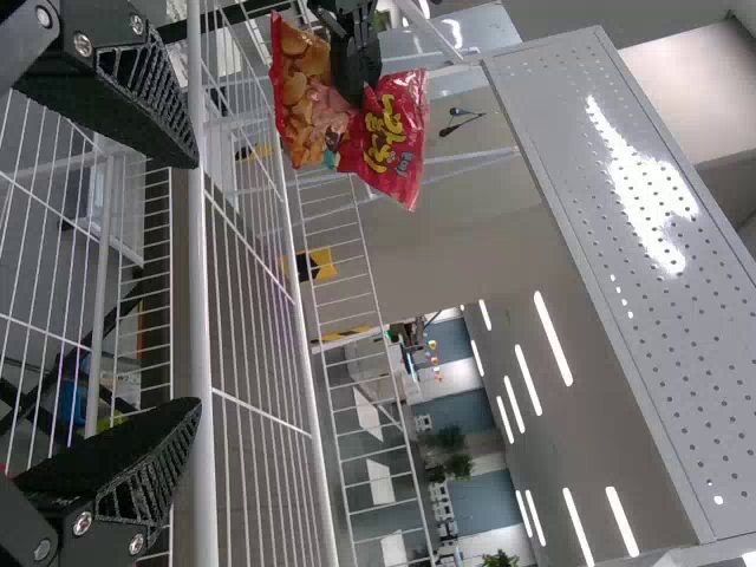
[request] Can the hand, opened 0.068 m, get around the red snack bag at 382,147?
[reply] No
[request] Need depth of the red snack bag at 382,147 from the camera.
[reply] About 56.1 cm
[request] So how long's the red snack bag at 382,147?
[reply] About 14.0 cm
